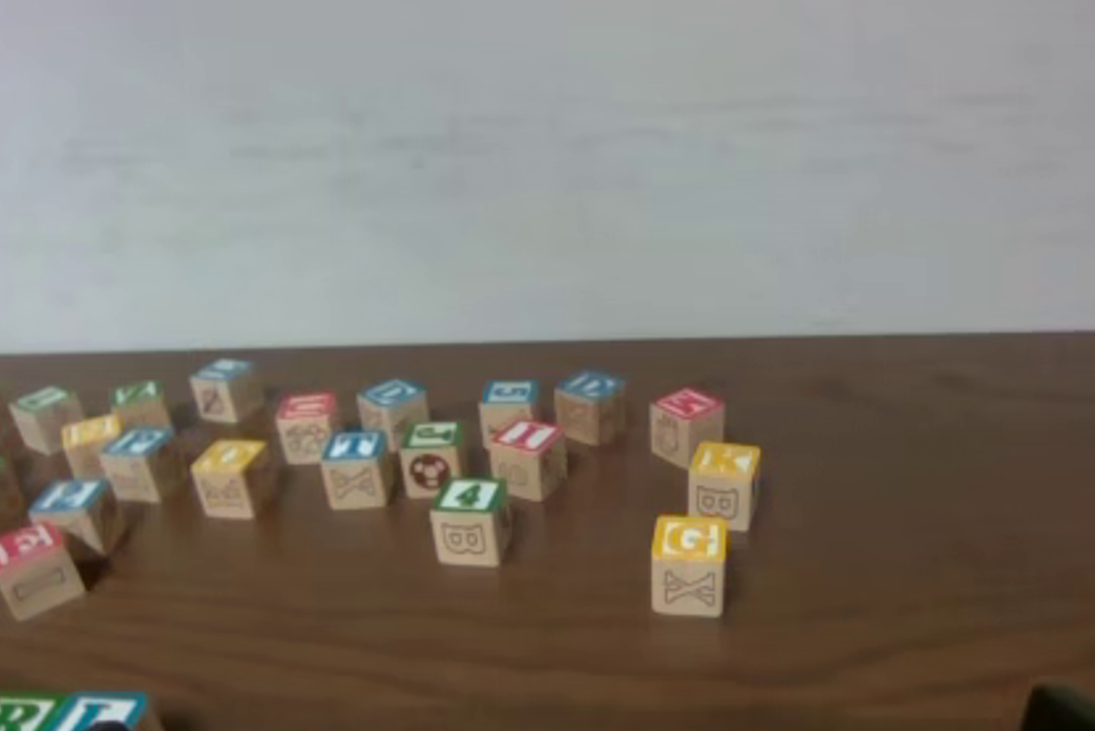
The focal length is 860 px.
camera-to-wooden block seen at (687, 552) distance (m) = 0.350
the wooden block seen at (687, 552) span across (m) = 0.030
